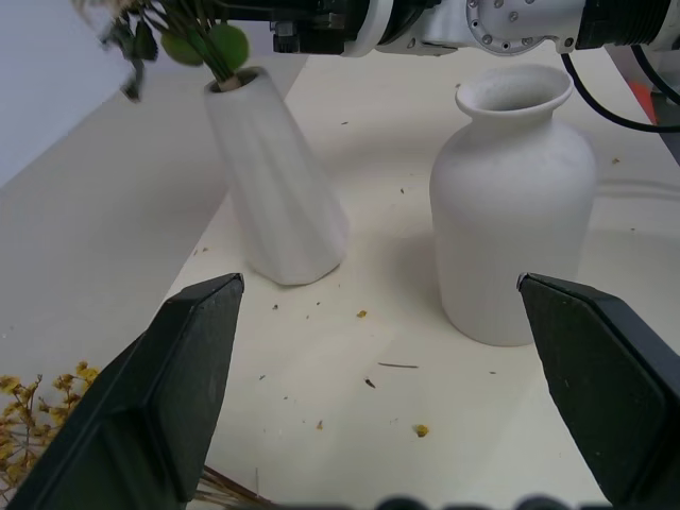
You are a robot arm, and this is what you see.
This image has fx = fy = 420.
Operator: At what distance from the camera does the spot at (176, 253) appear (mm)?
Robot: approx. 371 mm
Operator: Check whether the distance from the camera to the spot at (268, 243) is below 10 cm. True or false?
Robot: false
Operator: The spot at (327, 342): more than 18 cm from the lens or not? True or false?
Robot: true
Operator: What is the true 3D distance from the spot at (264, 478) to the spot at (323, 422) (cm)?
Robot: approx. 4.1 cm
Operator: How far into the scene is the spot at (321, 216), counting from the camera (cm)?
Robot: approx. 29.6 cm
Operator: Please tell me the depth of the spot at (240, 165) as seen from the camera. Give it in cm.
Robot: approx. 25.5 cm
